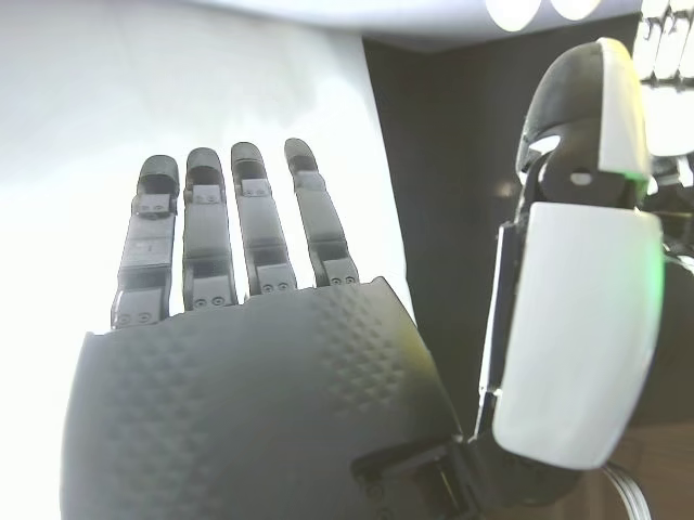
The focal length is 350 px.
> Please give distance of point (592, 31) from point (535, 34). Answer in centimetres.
Around 9.4 centimetres
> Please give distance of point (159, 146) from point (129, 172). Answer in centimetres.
Around 3.9 centimetres
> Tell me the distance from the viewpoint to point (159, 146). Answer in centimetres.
Around 32.0 centimetres
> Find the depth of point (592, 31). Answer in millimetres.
Around 558 millimetres
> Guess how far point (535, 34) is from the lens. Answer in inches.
Around 23.8 inches
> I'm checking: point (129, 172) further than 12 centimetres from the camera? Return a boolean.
True
